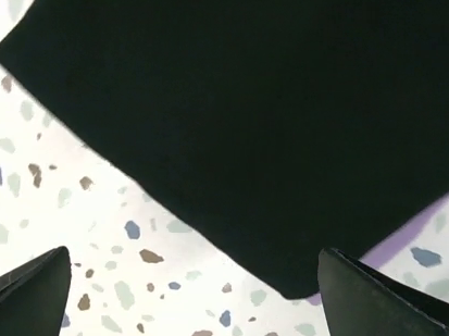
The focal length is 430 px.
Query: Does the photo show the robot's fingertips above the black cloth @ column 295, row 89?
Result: No.
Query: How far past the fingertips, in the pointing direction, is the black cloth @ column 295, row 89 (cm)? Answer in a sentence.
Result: Depth-wise, along the approach, the black cloth @ column 295, row 89 lies in front of the fingers by 13.0 cm.
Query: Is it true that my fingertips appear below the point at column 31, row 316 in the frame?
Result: No.
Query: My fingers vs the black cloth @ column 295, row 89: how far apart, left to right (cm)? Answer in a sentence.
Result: The TCP must translate sideways to align with the black cloth @ column 295, row 89, by 5.9 cm to the right.
